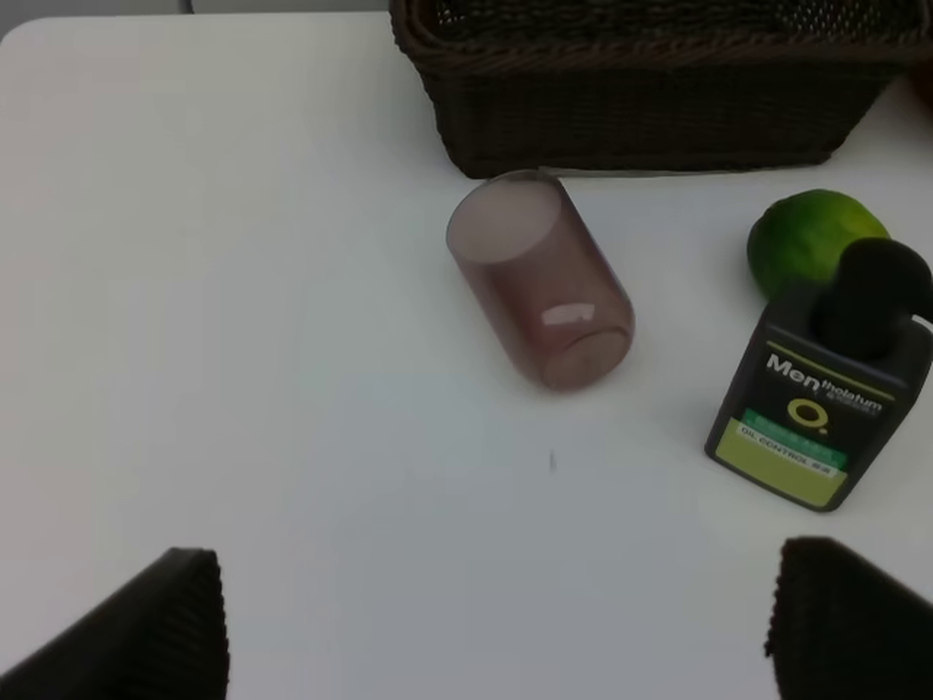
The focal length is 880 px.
Along the camera's left-right direction, which way would the cup have to move to get closer to the dark green bottle at <824, 395>: left or right?
=> right
If a sideways scanning beam hits the dark green bottle at <824, 395> after the cup, is it travelling toward the left or right?
=> right
Which half of the photo would a careless crop have to discard to lose the part of the dark basket at <656, 88>, left or right?
=> right
To move the dark basket at <656, 88> toward the frame edge it is already nearest, should the wrist yaw left or right?
=> left
